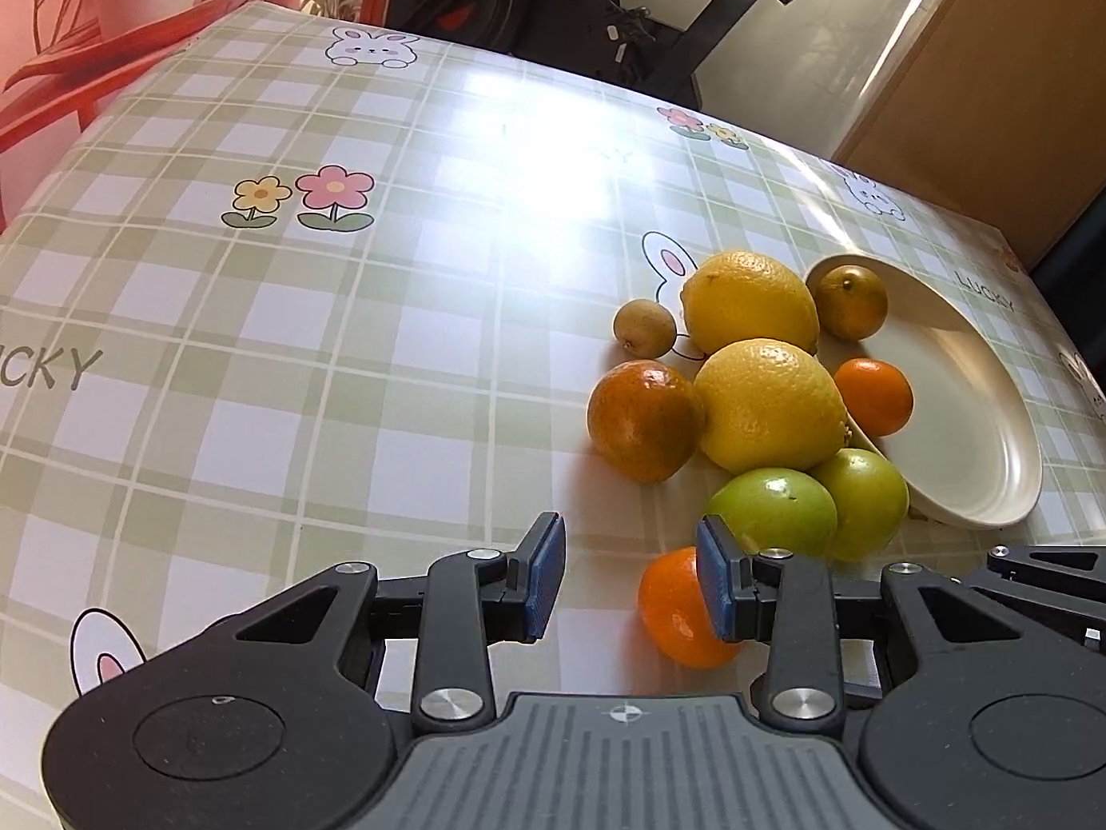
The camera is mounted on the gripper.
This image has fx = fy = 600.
Input: Viewed in portrait after a clockwise quarter-turn, does the cream plate at pixel (969, 461) lie toward the bottom or top?
Output: Bottom
Input: For a loop over y counting up from 0 in top-left-origin pixel coordinates, which is reached first, the small orange at pixel (672, 609) or the lemon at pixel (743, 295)?
Output: The lemon
Input: Would turning the camera right swing it away from or toward the lemon?
Output: Toward
Input: From which side should air be blown at the cream plate at pixel (969, 461) to move it toward the photo's middle, left or right?
Output: Right
